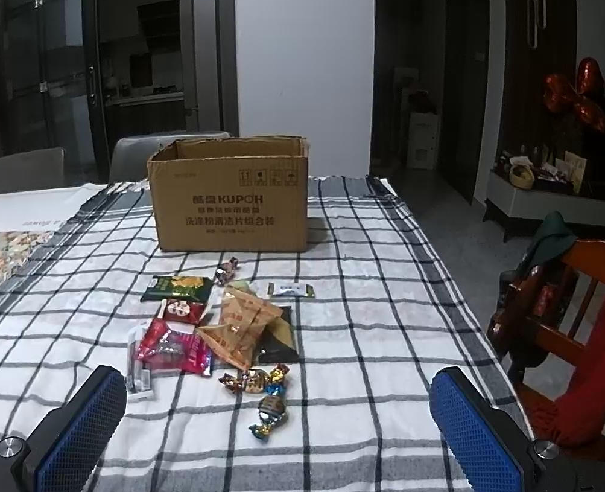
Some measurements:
Q: How much distance separates the camera from the spot at pixel (237, 359) (cm)? Roughly is fine. Tell me briefly.
A: Maybe 36 centimetres.
Q: Depth reading at the spot at pixel (539, 119) (cm)? Roughly is fine. Tell me briefly.
A: Roughly 217 centimetres.
Q: what is distance of the spot at pixel (65, 8) to the camera
Report lengths in cm. Roughly is fine. Tell me briefly.
A: The spot at pixel (65, 8) sits about 133 centimetres away.
Q: The spot at pixel (118, 299) is less than 20 centimetres from camera, true? Reply YES or NO.
A: NO
Q: Could you check if the spot at pixel (316, 53) is closer to the camera than 68 centimetres? Reply YES or NO.
A: NO
Q: the spot at pixel (425, 113) further from lens than the spot at pixel (313, 51)
Reply YES or NO.
A: YES
Q: distance from the spot at pixel (425, 113) to the spot at pixel (237, 359) (cm)? Roughly is fine. Tell me briefly.
A: Roughly 362 centimetres in a straight line.
